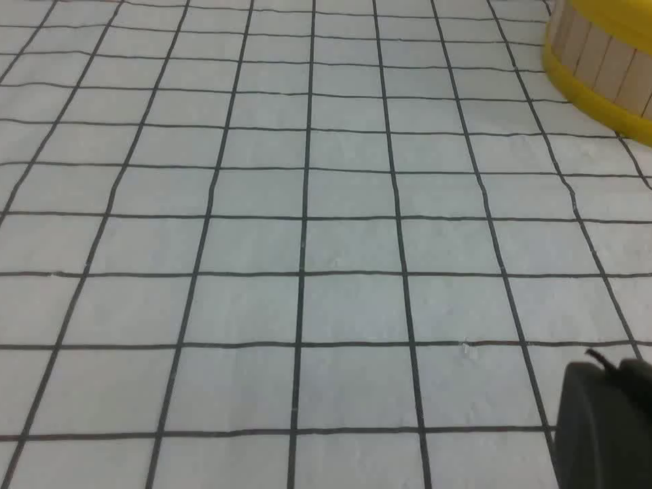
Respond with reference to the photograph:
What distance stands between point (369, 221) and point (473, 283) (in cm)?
6.3

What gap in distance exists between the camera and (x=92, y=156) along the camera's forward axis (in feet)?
1.13

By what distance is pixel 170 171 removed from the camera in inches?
13.20

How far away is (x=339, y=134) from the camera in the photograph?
14.36 inches

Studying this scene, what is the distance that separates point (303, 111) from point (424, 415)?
0.22m

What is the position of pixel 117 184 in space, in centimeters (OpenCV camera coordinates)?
(-10.7, -3.1, 32.7)

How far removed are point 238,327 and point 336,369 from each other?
0.05m

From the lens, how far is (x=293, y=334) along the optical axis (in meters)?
0.26

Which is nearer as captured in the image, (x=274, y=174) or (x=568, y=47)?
(x=274, y=174)

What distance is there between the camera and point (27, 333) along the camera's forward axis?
258 millimetres

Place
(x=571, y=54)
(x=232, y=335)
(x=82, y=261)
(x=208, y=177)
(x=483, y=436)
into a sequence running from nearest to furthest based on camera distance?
(x=483, y=436) < (x=232, y=335) < (x=82, y=261) < (x=208, y=177) < (x=571, y=54)

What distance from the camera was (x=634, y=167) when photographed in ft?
1.15

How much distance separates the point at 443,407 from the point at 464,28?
0.34m

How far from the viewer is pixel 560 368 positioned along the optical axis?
24.9cm

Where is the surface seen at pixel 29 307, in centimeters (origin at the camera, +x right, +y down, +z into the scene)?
(-12.4, 2.6, 26.8)

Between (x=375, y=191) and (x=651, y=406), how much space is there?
24.1cm

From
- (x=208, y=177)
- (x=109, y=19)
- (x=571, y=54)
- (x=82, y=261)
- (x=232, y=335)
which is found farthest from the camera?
(x=109, y=19)

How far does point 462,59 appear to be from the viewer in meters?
0.44

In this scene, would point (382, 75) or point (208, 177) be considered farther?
point (382, 75)

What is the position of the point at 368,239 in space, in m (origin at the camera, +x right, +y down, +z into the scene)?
(0.021, -0.003, 0.301)

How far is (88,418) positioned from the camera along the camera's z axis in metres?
0.23

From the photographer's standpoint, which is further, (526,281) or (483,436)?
(526,281)

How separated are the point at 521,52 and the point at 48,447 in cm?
39.1
